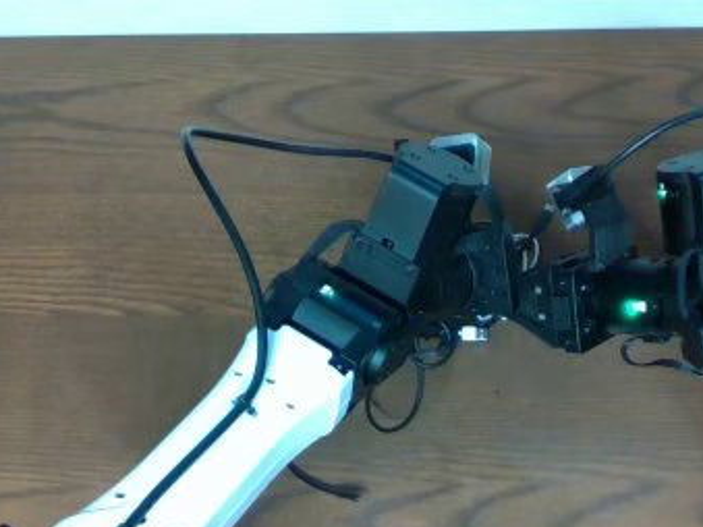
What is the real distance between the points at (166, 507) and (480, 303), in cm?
31.4
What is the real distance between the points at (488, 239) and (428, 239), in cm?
10.8
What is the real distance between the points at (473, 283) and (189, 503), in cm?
29.0
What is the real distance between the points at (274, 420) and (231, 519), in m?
0.06
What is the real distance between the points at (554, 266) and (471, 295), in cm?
8.1
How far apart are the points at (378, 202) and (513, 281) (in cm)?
14.4
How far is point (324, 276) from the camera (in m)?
0.55
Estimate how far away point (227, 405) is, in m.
0.49
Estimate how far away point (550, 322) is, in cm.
72.5
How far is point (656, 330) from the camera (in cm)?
68.4
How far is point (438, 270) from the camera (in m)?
0.64
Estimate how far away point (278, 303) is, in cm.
53.6
